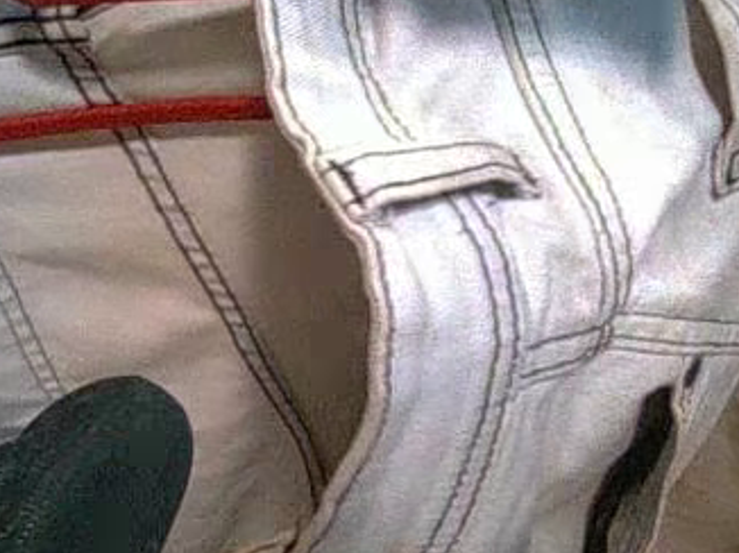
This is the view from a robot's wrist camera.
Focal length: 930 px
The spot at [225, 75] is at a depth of 9.1in.
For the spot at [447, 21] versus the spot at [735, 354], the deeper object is the spot at [735, 354].
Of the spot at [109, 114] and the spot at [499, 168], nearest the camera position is the spot at [499, 168].
